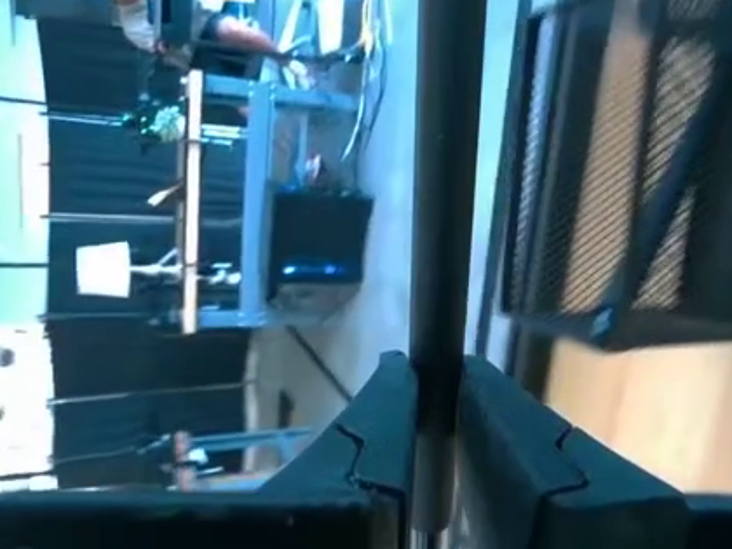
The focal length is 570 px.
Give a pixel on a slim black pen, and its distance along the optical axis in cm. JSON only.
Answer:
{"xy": [445, 173], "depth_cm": 8.4}

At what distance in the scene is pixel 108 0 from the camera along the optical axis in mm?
2679

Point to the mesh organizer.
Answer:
(657, 155)

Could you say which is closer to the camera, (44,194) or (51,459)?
(44,194)

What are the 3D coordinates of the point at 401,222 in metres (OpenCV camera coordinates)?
(0.160, -0.229, 2.486)

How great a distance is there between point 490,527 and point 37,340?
167.95 inches

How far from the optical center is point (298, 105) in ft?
9.494

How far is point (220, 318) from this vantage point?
119.66 inches

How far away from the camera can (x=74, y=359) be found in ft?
12.938

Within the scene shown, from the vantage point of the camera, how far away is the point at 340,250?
2912 millimetres

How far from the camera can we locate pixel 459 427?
9.0 cm

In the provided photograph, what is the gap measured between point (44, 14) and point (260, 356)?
2.919 meters

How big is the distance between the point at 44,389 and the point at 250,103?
8.288 feet

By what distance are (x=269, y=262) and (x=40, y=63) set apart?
167.7cm

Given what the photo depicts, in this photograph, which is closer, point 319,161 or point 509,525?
point 509,525

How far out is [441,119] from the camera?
0.081 meters

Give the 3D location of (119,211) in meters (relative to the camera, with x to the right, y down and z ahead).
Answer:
(-1.411, -0.360, 3.279)

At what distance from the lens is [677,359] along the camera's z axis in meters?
0.244

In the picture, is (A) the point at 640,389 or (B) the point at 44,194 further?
(B) the point at 44,194
